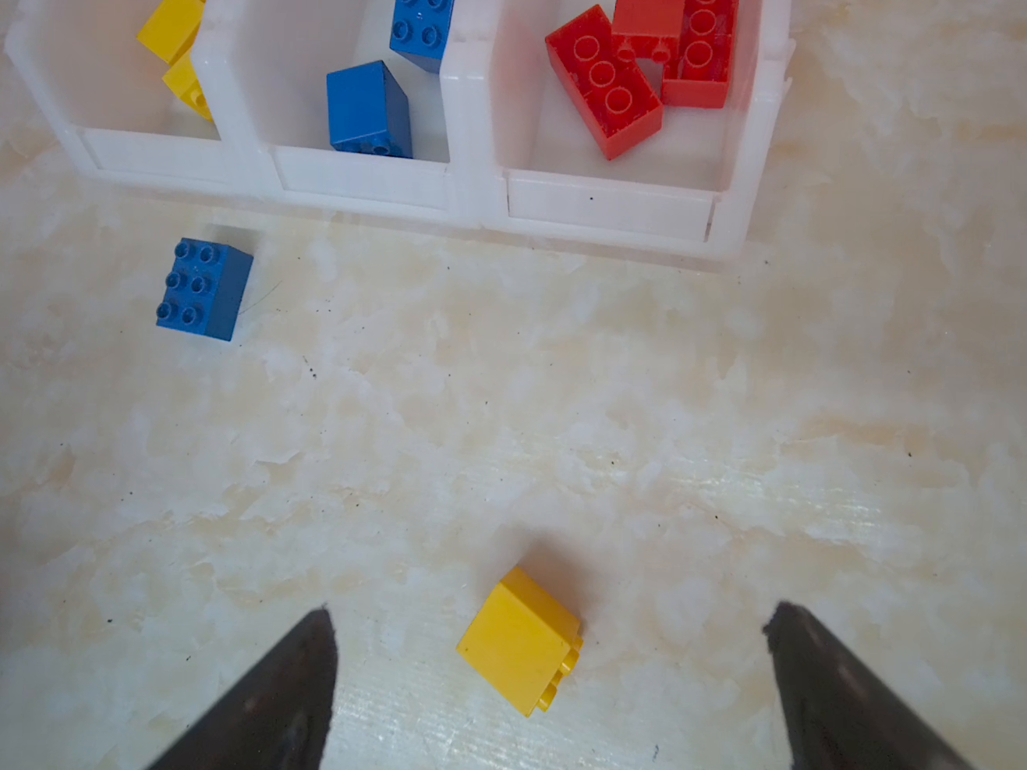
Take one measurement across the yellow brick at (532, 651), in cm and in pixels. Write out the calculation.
Physical span ≈ 4.1 cm
Opposite edges: (482, 608), (563, 677)
Apparent span = √((563 − 482)² + (677 − 608)²) = 106 px
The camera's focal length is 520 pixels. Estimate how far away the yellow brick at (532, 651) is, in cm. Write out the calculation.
Depth = focal length × physical span ÷ apparent span = 520 × 4.1 ÷ 106 = 20.1 cm
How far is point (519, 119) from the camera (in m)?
0.253
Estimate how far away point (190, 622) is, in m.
0.272
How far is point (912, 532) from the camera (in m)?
0.224
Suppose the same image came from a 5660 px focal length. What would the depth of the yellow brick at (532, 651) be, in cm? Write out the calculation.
Depth = focal length × physical span ÷ apparent span = 5660 × 4.1 ÷ 106 = 218.9 cm
